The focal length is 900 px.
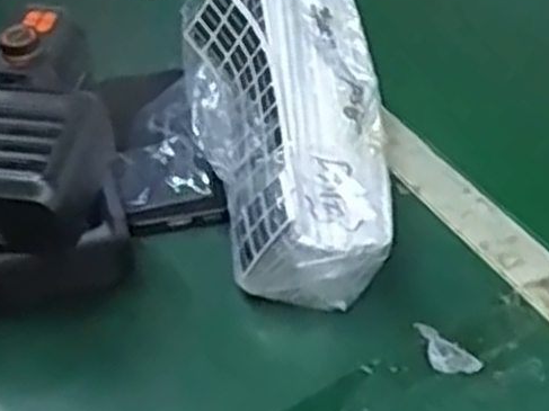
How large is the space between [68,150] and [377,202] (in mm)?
183

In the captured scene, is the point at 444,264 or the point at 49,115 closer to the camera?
the point at 49,115

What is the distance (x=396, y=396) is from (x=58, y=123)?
9.31 inches

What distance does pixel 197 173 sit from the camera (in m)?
0.60

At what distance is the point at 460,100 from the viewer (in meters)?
1.10

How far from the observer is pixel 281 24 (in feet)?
2.19

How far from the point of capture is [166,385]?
0.49 metres

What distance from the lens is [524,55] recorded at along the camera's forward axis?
41.78 inches

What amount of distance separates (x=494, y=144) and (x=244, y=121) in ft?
1.86

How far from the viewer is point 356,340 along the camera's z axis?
52.2cm

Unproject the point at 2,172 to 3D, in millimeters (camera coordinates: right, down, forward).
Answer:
(-136, -16, 443)

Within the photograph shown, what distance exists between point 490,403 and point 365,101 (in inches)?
8.14

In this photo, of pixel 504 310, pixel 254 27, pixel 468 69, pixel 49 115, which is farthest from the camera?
pixel 468 69

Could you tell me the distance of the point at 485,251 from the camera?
574 millimetres

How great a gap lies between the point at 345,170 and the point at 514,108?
58.9cm

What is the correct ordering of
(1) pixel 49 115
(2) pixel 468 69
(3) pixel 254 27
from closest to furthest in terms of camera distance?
(1) pixel 49 115 → (3) pixel 254 27 → (2) pixel 468 69

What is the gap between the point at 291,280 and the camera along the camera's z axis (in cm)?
51.4

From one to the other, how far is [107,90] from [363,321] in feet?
0.89

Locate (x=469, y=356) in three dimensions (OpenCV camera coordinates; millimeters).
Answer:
(110, 85, 509)

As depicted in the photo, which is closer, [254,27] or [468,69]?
[254,27]

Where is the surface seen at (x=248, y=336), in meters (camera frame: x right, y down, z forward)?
(-0.015, 0.076, 0.520)

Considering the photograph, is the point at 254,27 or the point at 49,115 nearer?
the point at 49,115

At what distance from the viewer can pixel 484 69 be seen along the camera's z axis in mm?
1081
